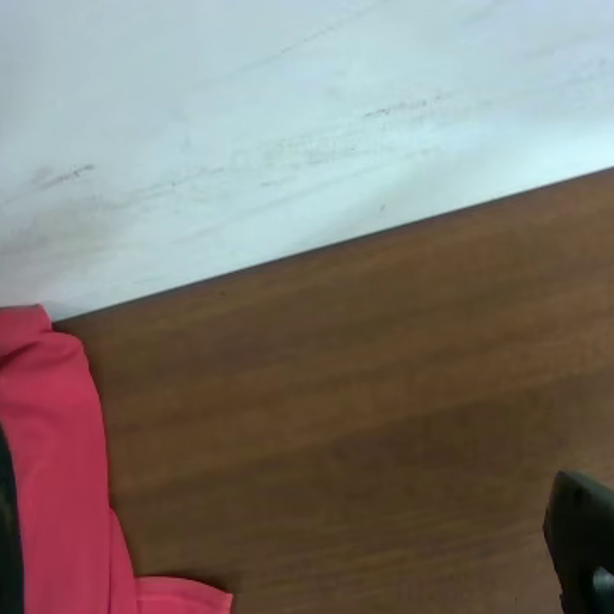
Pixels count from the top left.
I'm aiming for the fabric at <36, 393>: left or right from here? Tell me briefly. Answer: My answer: left.
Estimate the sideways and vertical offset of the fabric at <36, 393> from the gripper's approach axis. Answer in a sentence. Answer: You'd move 19.0cm to the left and 17.4cm down.
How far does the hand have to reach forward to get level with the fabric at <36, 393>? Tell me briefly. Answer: 28.2cm ahead.
